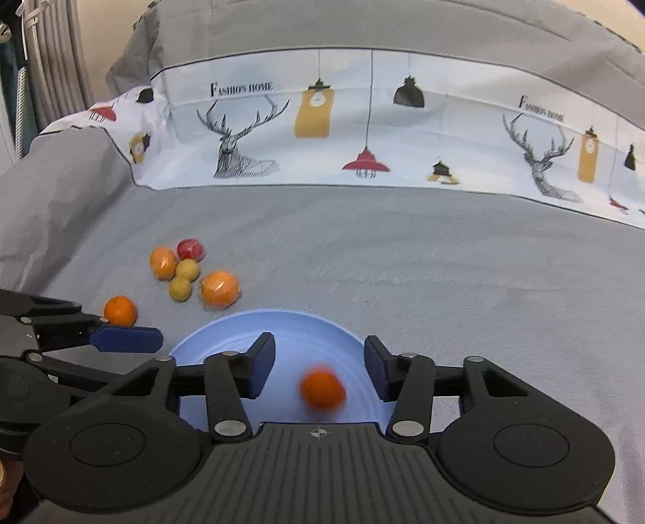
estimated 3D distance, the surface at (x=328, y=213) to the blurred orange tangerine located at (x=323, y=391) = 26.2 cm
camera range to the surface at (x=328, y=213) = 41.0 cm
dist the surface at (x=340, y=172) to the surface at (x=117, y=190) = 40.1 cm
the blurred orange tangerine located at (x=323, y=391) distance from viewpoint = 20.9 cm
